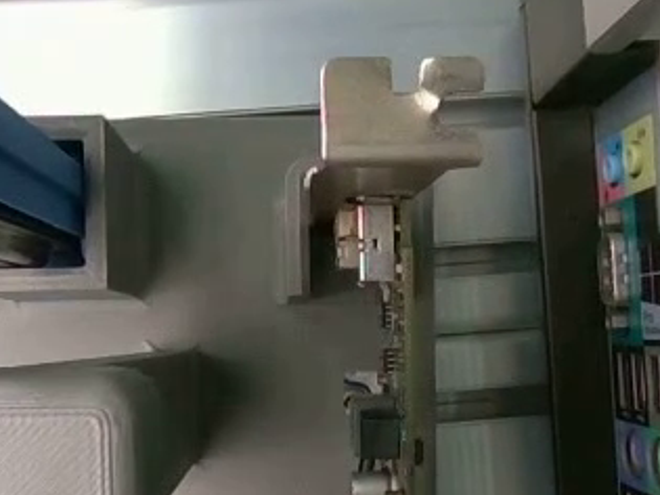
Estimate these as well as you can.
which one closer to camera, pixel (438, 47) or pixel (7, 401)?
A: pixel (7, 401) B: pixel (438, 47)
A
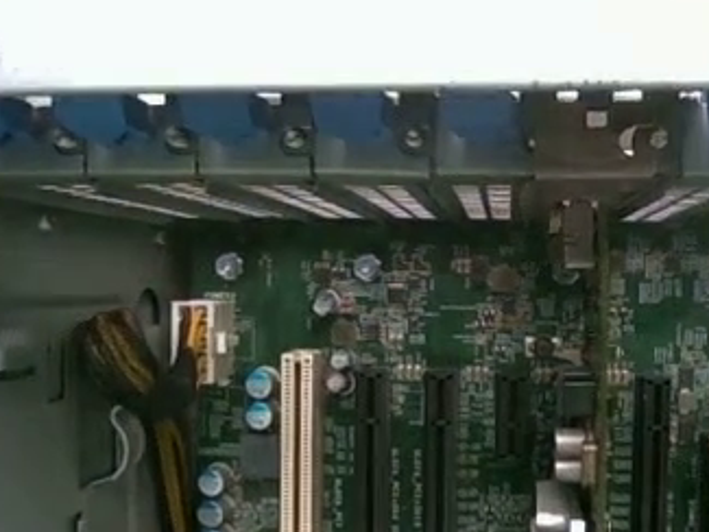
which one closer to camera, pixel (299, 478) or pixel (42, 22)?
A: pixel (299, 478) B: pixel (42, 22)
B
